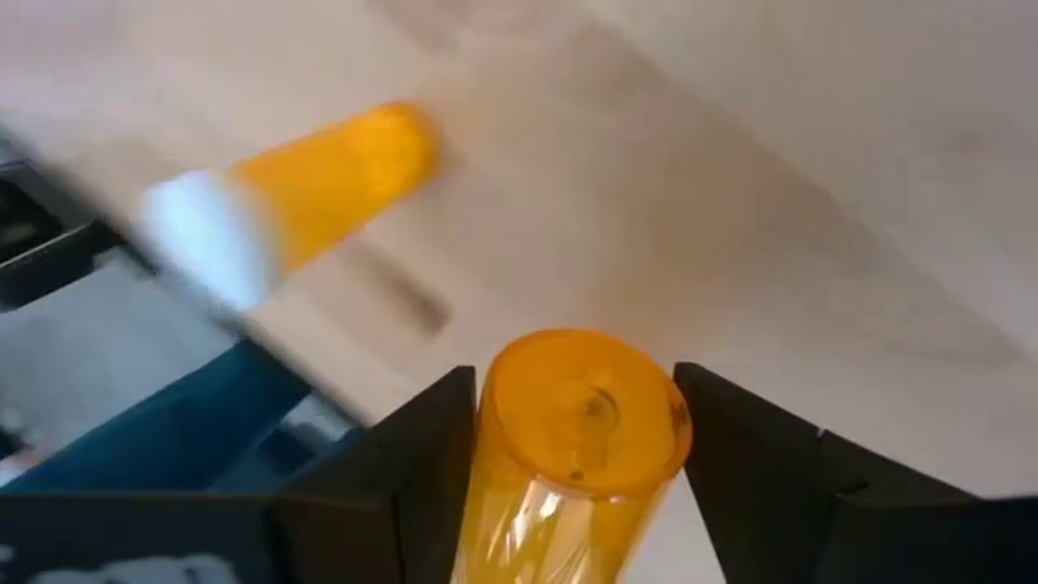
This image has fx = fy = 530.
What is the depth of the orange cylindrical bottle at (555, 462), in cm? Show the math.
Physical size ≈ 3.5 cm
Endpoints: (475, 449), (670, 481)
Size in the image = √((670 − 475)² + (481 − 449)²) = 198 px
Depth = focal length × physical size ÷ size in the image = 530 × 3.5 ÷ 198 = 9.4 cm
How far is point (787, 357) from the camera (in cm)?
12.2
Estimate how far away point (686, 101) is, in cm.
10.2
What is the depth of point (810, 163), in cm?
9.8
